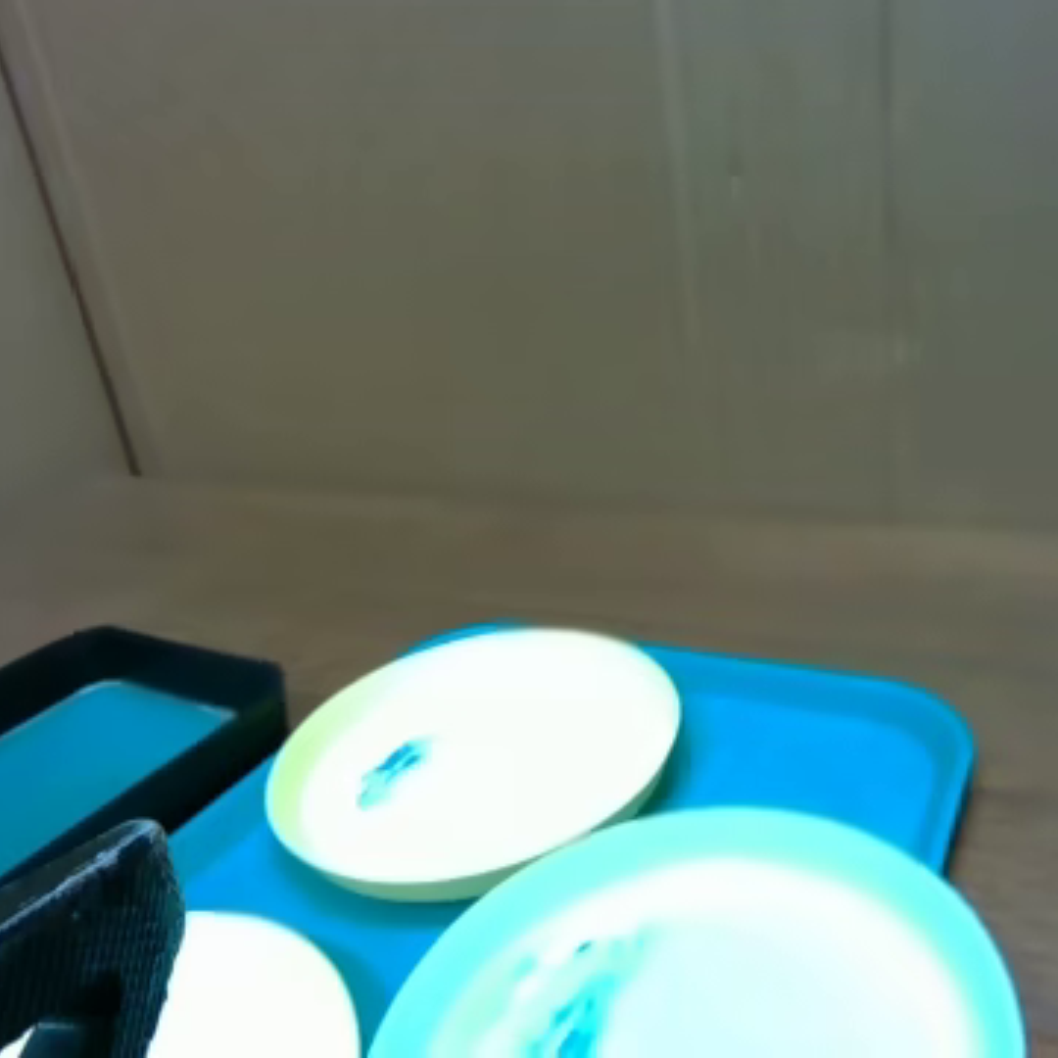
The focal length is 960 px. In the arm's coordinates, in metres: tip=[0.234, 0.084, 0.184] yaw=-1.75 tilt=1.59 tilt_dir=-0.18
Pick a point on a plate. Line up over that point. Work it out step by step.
Plate: at (733, 930)
Going straight down, the gripper lands: below the image
Gap right in the image ≈ 0.009 m
Gap up in the image ≈ 0.168 m
Image right, in the arm's axes = (cos(yaw), sin(yaw)) = (cos(-1.75), sin(-1.75)) = (-0.178, -0.984)
Image up, in the arm's axes = (-sin(yaw), cos(yaw)) = (0.984, -0.178)
Move = gap right × image right + gap up × image up = 0.009 × (-0.178, -0.984) + 0.168 × (0.984, -0.178) = (0.164, -0.039) m
Target = tip + move = (0.234, 0.084) + (0.164, -0.039) = (0.398, 0.045) m
Distance to move = √(0.164² + (-0.039)²) = 0.169 m
Lined up before moving (within 0.02 m)? 0.169 ≥ 0.02, so no
